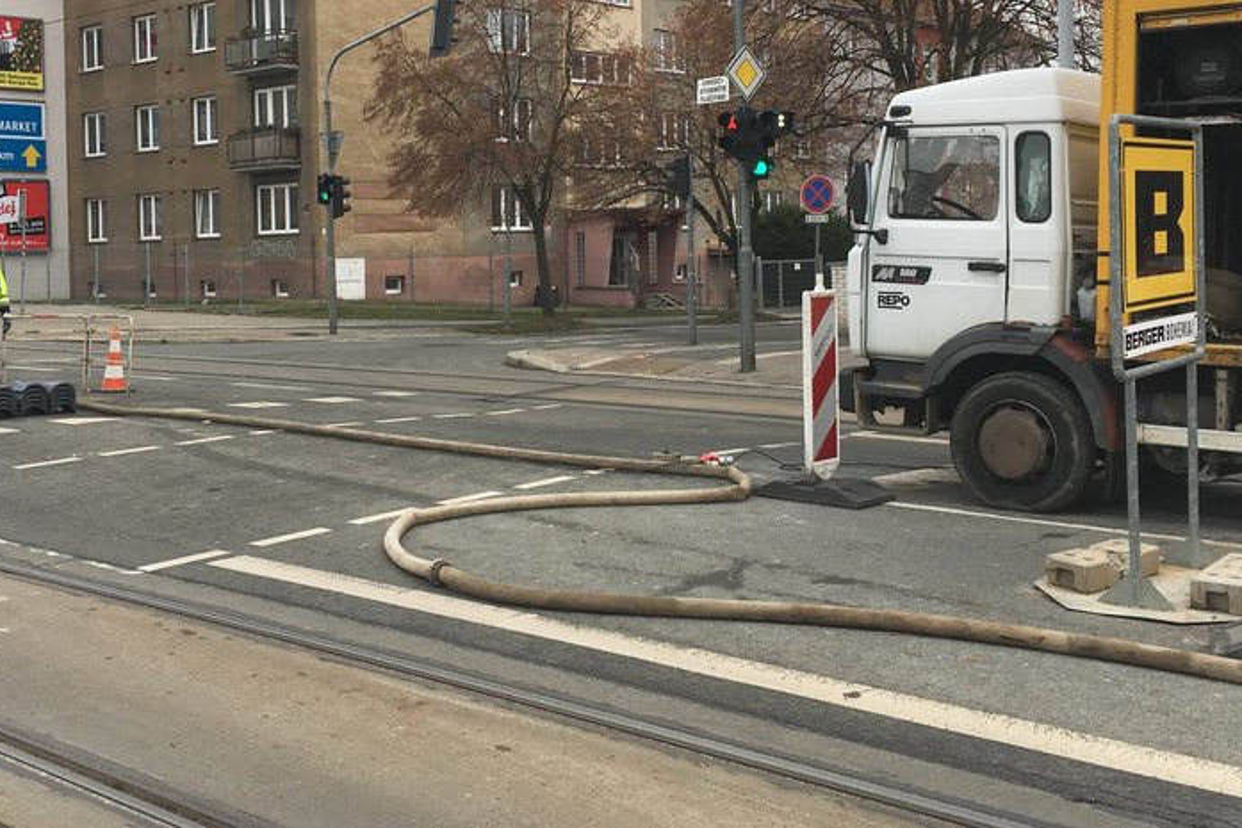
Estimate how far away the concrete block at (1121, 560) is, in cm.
685.4
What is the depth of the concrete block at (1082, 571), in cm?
666.4
